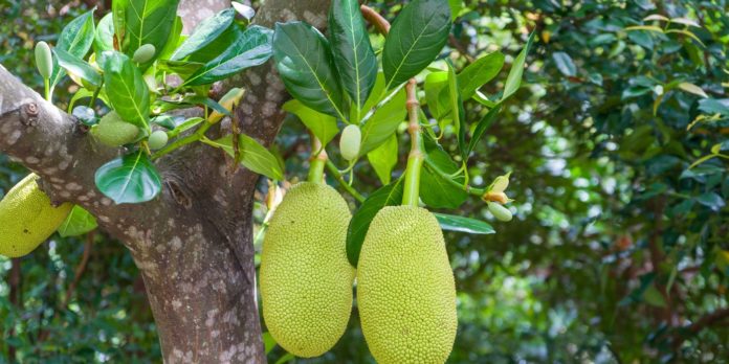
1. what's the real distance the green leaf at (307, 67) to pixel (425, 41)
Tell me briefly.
0.17 meters or so.
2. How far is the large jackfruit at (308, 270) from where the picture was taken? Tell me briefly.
I'd say 1.89 meters.
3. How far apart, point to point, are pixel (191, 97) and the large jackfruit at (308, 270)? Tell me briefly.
0.30 meters
